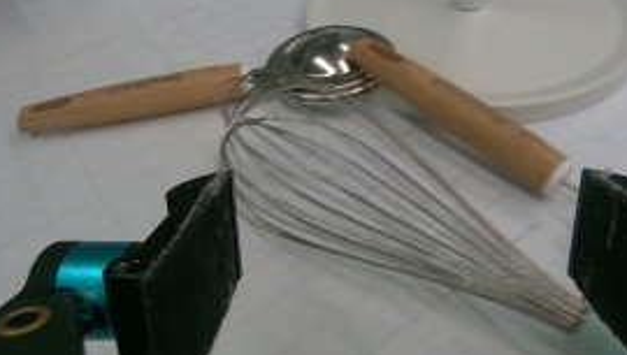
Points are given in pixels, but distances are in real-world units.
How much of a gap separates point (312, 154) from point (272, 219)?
0.043 meters

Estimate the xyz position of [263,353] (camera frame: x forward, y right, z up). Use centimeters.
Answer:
(18.0, -1.7, -6.3)

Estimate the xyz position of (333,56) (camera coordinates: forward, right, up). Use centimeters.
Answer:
(27.6, 1.1, 6.6)

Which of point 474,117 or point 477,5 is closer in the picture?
point 474,117

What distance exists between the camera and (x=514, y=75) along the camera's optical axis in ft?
0.847

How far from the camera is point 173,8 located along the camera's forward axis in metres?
0.372

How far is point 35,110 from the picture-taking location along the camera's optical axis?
0.900 feet

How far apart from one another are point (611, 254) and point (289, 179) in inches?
6.52

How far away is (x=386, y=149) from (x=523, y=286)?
0.093m

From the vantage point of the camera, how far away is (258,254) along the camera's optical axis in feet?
0.692

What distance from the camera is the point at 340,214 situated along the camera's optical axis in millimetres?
221

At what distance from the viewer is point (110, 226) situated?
231 millimetres

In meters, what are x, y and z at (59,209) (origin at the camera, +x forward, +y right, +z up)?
(0.241, -0.116, -0.015)

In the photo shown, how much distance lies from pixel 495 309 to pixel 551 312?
0.020m

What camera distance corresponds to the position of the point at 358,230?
0.214 metres

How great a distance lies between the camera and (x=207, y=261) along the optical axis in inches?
3.46

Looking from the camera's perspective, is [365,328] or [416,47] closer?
[365,328]

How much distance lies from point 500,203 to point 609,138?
0.240 ft

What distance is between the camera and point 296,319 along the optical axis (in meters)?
0.188

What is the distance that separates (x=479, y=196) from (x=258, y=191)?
0.328 feet

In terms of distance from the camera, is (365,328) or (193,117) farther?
(193,117)

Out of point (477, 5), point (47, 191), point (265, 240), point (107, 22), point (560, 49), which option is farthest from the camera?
point (107, 22)

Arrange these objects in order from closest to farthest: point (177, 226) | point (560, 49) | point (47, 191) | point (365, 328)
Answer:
point (177, 226) < point (365, 328) < point (47, 191) < point (560, 49)
